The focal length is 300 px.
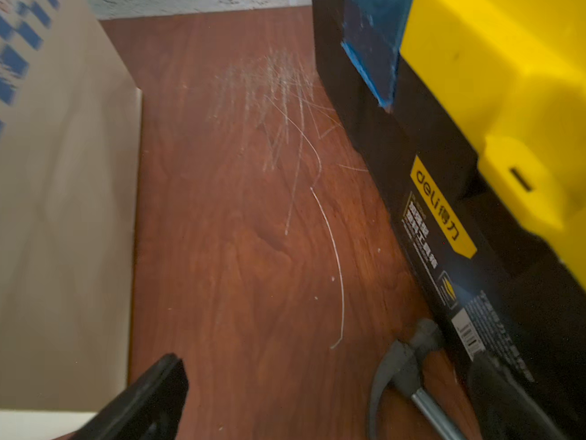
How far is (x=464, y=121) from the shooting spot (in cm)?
8.2

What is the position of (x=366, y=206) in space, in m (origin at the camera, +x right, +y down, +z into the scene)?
(0.058, -0.010, 0.229)

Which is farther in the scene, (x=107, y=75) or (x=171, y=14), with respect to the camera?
(x=171, y=14)

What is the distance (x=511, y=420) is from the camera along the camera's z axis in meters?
0.080

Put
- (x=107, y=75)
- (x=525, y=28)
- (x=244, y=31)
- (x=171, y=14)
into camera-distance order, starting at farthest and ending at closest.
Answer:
(x=171, y=14), (x=244, y=31), (x=107, y=75), (x=525, y=28)

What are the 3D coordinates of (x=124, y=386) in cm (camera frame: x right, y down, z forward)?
(-9.1, 8.5, 18.8)

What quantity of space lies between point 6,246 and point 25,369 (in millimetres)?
46

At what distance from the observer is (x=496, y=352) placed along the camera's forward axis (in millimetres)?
110

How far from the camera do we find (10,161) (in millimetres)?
154

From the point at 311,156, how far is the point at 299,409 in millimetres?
176

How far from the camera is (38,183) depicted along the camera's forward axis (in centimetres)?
16.6

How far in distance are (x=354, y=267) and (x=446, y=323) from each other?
0.066 metres

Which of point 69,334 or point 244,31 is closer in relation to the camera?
point 69,334

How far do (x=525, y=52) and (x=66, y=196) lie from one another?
215 mm

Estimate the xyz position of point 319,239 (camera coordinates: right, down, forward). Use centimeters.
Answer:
(2.0, 1.3, 21.9)

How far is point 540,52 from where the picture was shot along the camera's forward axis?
0.062m

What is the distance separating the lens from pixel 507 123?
0.068m

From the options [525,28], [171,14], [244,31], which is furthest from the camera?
[171,14]

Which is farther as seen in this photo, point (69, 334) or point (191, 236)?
point (191, 236)

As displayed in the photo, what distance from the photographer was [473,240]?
10.4cm

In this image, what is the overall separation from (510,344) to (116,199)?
0.804 ft

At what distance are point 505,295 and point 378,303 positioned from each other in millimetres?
101

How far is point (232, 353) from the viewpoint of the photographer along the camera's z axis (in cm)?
18.7
